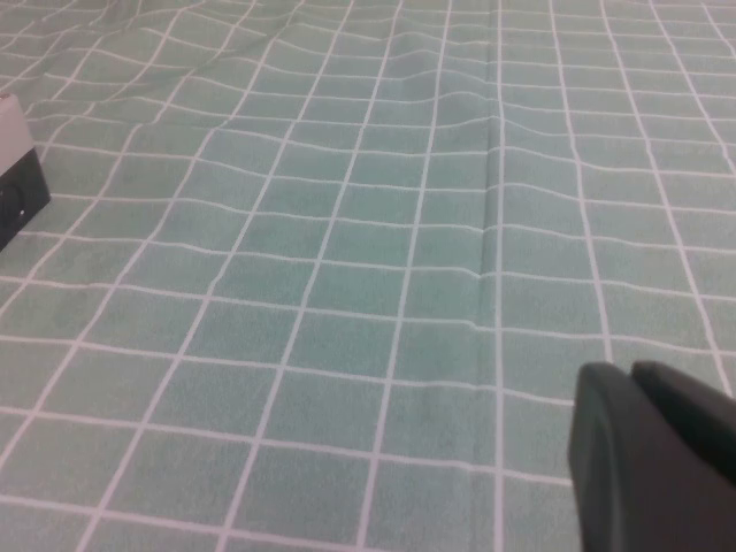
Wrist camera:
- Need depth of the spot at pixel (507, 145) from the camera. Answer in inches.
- 17.7 in.
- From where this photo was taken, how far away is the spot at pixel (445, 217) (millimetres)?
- About 391 mm from the camera.
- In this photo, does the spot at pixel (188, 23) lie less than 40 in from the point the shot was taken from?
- Yes
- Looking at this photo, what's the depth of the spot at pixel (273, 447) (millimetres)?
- Looks like 272 mm.
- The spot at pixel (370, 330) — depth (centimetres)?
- 32.2 cm or so.
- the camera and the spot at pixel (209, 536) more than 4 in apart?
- Yes
